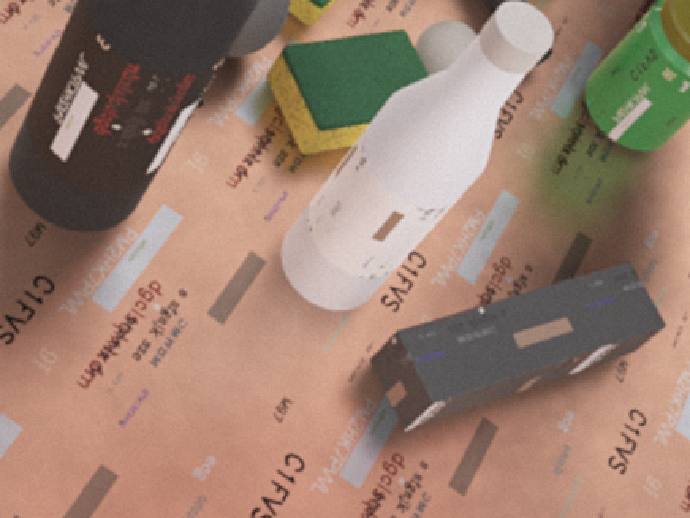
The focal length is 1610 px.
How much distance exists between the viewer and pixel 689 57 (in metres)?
0.988

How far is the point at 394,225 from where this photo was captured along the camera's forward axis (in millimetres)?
831

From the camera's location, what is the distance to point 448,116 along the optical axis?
2.545 ft

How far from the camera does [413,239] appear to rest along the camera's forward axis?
849mm

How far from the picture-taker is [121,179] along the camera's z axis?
0.824 metres

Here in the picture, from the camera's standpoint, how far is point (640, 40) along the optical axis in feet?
3.321

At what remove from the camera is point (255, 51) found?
37.17 inches

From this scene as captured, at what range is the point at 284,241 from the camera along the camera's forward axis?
0.913 m
